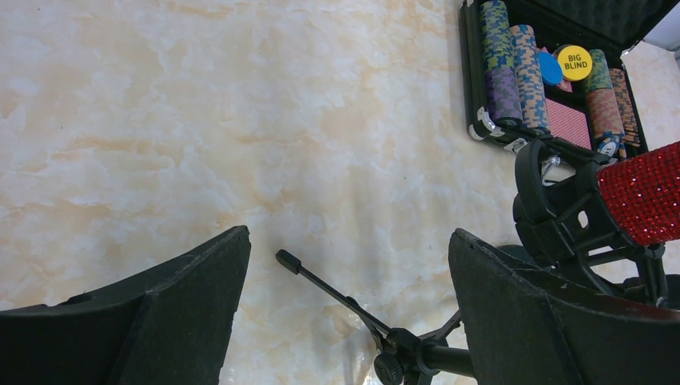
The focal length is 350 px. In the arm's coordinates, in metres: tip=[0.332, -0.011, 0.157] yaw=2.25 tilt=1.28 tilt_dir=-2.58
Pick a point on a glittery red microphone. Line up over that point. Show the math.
Glittery red microphone: at (641, 180)
Spot straight below the gripper: (279, 280)
Gap right in the image ≈ 0.112 m
Gap up in the image ≈ 0.021 m
Image right, in the arm's axes = (cos(yaw), sin(yaw)) = (cos(2.25), sin(2.25)) = (-0.628, 0.778)
Image up, in the arm's axes = (-sin(yaw), cos(yaw)) = (-0.778, -0.628)
Move = gap right × image right + gap up × image up = 0.112 × (-0.628, 0.778) + 0.021 × (-0.778, -0.628) = (-0.087, 0.074) m
New position = tip + move = (0.332, -0.011) + (-0.087, 0.074) = (0.245, 0.063) m
Length of the move = √((-0.087)² + 0.074²) = 0.114 m
Lined up already (within 0.02 m)? 0.114 ≥ 0.02, so no
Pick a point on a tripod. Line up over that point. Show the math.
Tripod: at (411, 358)
Spot straight below the gripper: (279, 280)
Gap right in the image ≈ 0.079 m
Gap up in the image ≈ -0.053 m
Image right, in the arm's axes = (cos(yaw), sin(yaw)) = (cos(2.25), sin(2.25)) = (-0.628, 0.778)
Image up, in the arm's axes = (-sin(yaw), cos(yaw)) = (-0.778, -0.628)
Move = gap right × image right + gap up × image up = 0.079 × (-0.628, 0.778) + (-0.053) × (-0.778, -0.628) = (-0.008, 0.095) m
New position = tip + move = (0.332, -0.011) + (-0.008, 0.095) = (0.324, 0.084) m
Length of the move = √((-0.008)² + 0.095²) = 0.095 m
Lined up already (within 0.02 m)? 0.095 ≥ 0.02, so no
